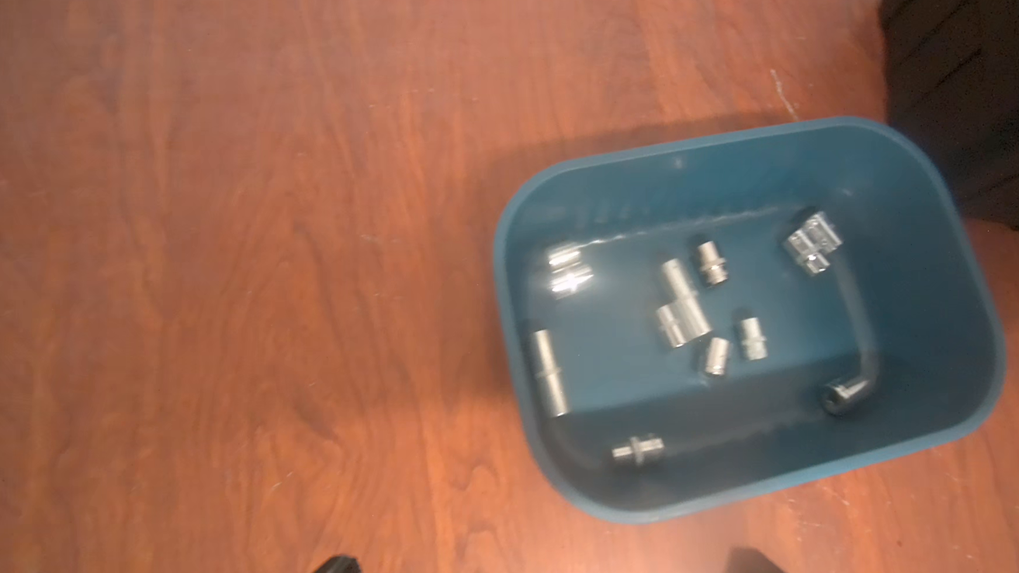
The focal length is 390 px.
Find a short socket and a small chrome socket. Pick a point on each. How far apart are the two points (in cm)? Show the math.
Short socket: pixel (713, 265), depth ≈ 25.3 cm
Small chrome socket: pixel (639, 452), depth ≈ 22.3 cm
Offset in the image plane ≈ 11.8 cm
Depth offset = 25.3 − 22.3 = 3.0 cm
Total distance = √(offset in the image plane² + depth offset²) = √(11.8² + 3.0²) = 12.2 cm
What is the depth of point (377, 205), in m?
0.26
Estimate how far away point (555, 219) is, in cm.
23.1
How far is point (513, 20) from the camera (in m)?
0.29
